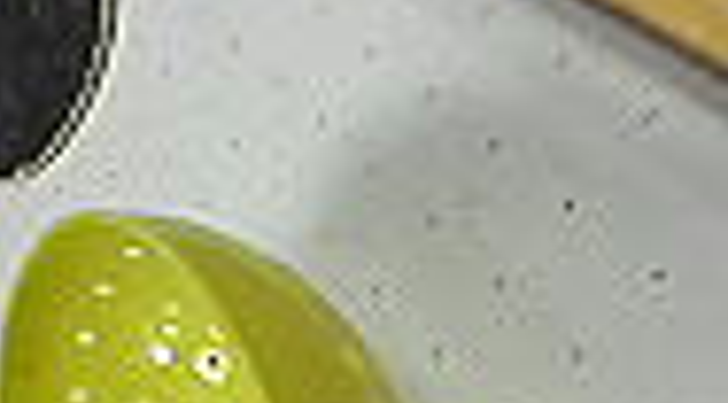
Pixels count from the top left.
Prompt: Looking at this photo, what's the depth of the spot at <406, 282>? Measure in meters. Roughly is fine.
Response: 0.20 meters

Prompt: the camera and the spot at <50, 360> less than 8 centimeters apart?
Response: no

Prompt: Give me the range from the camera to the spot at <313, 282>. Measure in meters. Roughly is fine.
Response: 0.22 meters

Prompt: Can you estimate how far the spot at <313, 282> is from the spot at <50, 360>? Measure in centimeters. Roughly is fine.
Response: 8 centimeters

